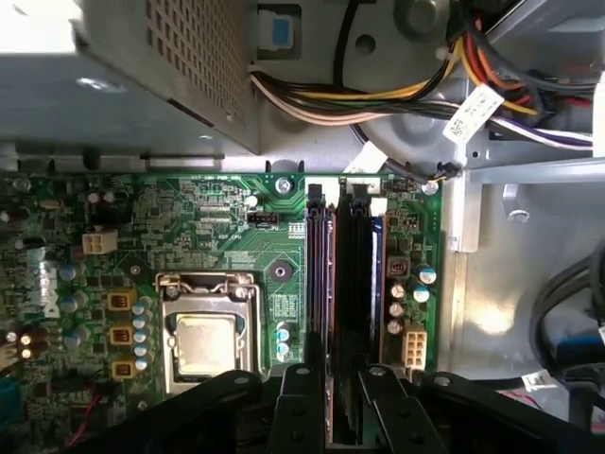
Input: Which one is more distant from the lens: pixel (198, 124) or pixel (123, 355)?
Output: pixel (123, 355)
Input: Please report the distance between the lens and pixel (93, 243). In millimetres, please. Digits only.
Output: 178
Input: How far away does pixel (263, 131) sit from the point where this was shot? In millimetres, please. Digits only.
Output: 192
